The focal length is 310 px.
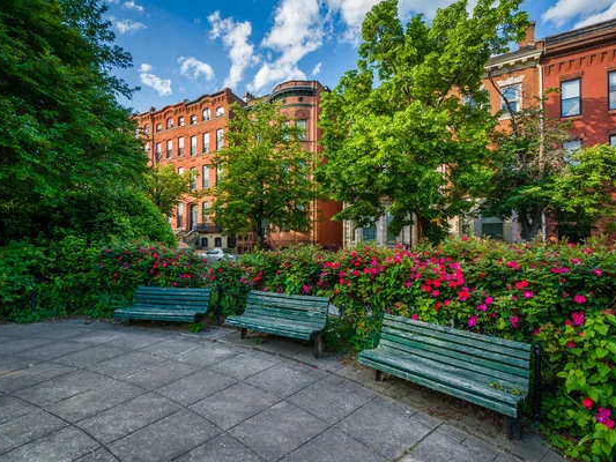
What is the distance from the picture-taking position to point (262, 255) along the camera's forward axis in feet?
20.6

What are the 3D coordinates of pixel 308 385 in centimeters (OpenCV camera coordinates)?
(0, 196, 400)

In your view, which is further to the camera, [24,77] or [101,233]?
[101,233]

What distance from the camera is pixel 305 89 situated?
29772 millimetres

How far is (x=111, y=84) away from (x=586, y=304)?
14.4m

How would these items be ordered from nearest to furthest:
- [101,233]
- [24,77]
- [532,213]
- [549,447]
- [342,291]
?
[549,447] → [342,291] → [24,77] → [101,233] → [532,213]

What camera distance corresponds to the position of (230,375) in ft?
13.9

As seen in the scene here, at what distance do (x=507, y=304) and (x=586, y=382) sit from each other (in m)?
0.92

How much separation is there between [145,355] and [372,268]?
12.4 feet

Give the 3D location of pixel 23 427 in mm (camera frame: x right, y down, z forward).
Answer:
(-2699, 1873, 3038)

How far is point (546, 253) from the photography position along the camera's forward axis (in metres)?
3.61

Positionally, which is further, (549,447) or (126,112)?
(126,112)

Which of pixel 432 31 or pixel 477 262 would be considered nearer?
pixel 477 262

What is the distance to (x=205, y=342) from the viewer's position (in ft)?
18.3

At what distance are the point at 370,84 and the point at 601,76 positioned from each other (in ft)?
44.8

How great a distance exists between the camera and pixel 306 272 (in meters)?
5.58

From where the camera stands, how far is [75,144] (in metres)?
8.10

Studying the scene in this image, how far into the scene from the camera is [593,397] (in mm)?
2648

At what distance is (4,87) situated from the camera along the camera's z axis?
7380 mm

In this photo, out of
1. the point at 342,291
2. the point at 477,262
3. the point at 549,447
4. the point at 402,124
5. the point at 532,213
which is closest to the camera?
the point at 549,447

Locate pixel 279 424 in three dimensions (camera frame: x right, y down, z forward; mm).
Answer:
(-286, 1935, 3150)

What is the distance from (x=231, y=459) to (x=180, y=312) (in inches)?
158

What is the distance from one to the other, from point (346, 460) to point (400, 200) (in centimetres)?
1187
